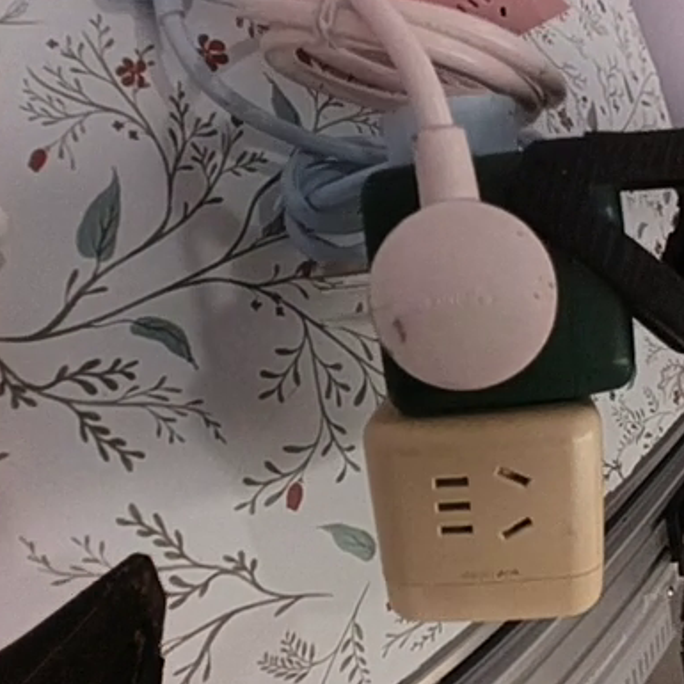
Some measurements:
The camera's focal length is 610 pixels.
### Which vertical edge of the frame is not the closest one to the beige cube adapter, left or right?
left

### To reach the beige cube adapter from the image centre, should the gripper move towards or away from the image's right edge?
towards

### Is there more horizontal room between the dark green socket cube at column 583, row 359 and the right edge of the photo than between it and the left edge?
no

